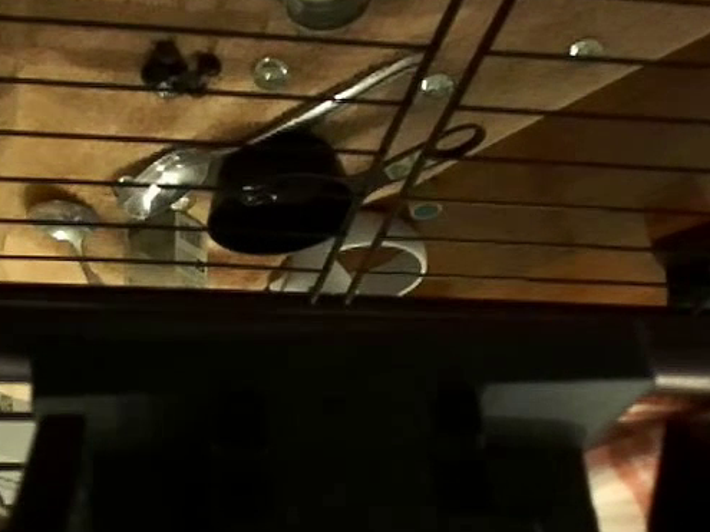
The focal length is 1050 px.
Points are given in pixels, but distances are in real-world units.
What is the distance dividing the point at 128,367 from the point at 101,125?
1.434 feet

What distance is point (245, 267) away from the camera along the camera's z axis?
0.68 metres

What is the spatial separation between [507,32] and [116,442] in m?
0.44

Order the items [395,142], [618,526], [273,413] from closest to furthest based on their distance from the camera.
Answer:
[273,413], [618,526], [395,142]

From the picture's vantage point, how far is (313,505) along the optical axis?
0.16 meters

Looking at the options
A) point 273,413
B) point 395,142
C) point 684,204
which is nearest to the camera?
point 273,413

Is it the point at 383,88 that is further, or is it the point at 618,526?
the point at 383,88

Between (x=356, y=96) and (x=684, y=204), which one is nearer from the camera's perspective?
(x=356, y=96)

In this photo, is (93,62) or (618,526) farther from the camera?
(93,62)

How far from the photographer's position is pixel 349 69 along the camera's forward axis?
1.866 feet

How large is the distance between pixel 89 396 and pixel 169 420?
0.045 feet

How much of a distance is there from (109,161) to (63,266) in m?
0.12

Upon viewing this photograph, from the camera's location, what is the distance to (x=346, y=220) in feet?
2.06

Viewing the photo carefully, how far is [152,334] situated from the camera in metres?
0.17

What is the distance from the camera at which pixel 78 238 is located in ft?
2.15

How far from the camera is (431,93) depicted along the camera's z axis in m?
0.59

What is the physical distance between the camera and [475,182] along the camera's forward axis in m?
0.67

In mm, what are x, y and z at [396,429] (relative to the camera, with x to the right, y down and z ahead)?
(6, 25, 165)

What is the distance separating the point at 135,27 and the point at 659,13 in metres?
0.26

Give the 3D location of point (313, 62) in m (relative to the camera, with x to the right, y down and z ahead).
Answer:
(-0.023, -0.106, 0.562)

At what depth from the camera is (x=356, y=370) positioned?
0.17 metres

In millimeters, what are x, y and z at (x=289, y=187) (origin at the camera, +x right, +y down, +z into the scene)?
(-39, -45, 611)

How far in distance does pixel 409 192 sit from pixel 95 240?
198mm
